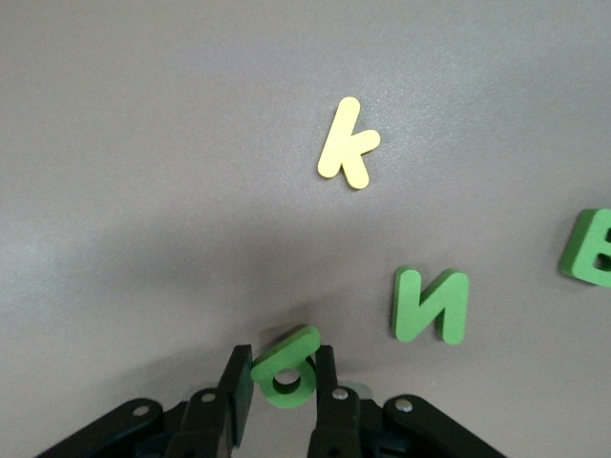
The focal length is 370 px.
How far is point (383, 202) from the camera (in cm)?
15.9
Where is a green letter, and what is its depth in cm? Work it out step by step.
Location: (442, 301)
Edge pixels: (394, 303), (466, 308)
Apparent size = sqrt((466 - 394)^2 + (308 - 303)^2) = 72 px
Real size: about 3.0 cm
Depth = focal length * real size / apparent size = 370 * 3.0 / 72 = 15.4 cm
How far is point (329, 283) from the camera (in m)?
0.163
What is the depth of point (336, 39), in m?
0.153
